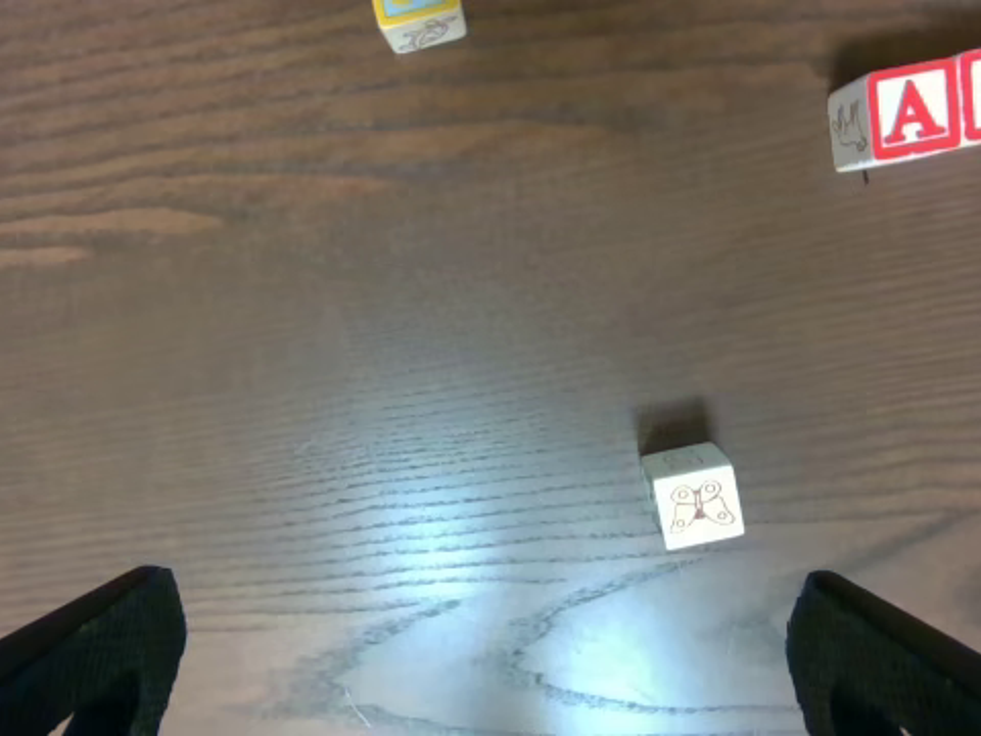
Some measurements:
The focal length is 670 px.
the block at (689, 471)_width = 3.0 cm
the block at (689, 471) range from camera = 24.7 cm
